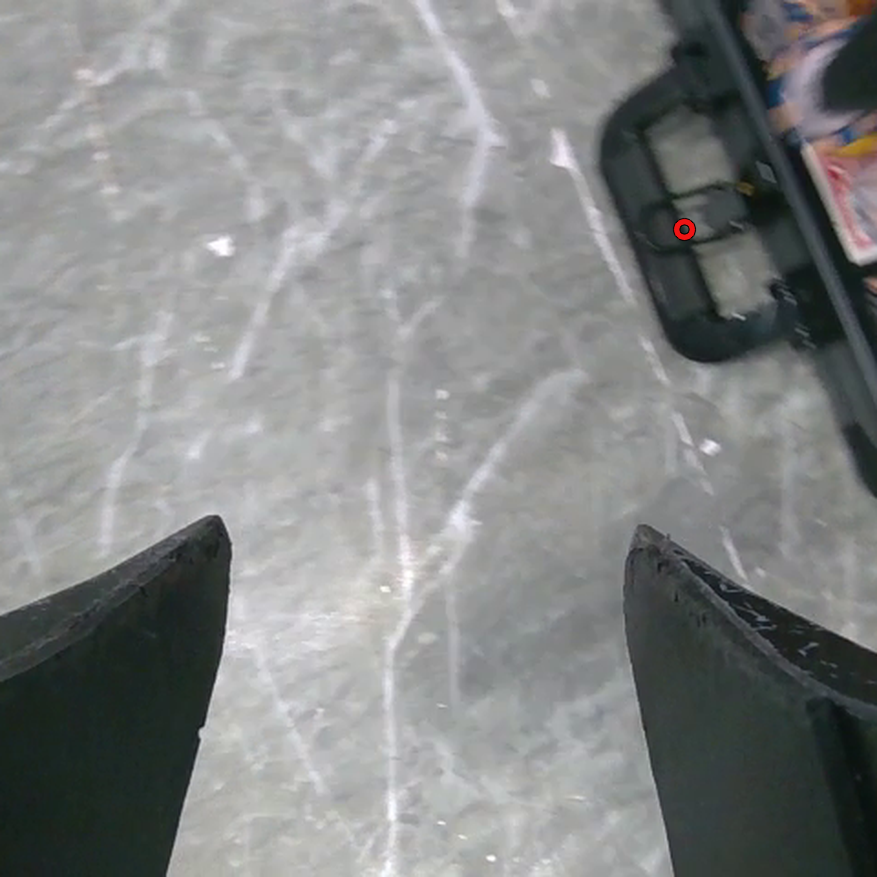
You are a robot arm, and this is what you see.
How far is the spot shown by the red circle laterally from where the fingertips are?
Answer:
The side-to-side move that centers the gripper on the spot shown by the red circle is 108 millimeters right.
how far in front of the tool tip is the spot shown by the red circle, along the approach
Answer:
Depth-wise, along the approach, the spot shown by the red circle lies in front of the fingers by 229 millimeters.
